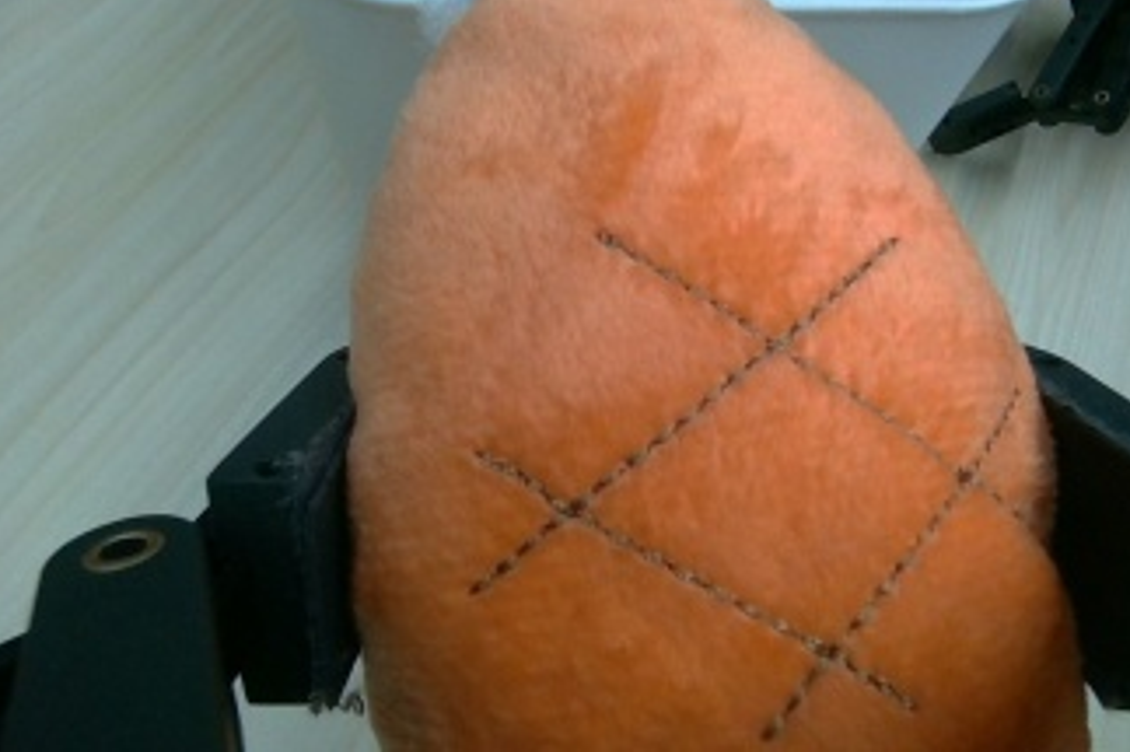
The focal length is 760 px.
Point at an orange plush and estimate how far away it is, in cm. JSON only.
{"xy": [704, 452], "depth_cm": 6.4}
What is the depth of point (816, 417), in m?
0.065
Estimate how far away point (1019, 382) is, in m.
0.076
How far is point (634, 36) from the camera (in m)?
0.073
